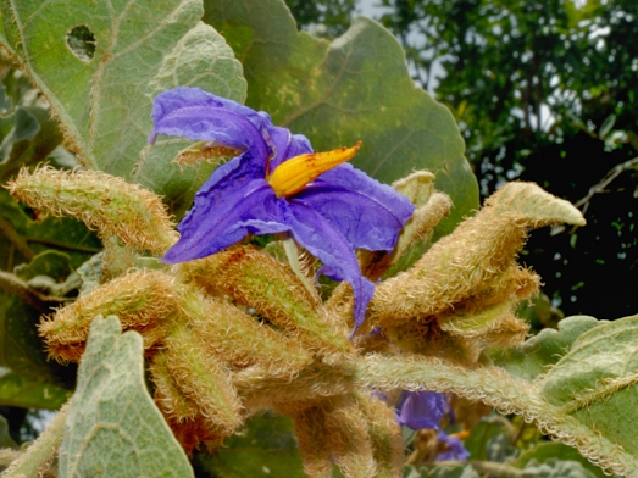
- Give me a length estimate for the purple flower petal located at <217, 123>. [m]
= 0.021
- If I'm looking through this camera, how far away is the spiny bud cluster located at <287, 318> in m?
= 0.203
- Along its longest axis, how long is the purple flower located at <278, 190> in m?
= 0.040
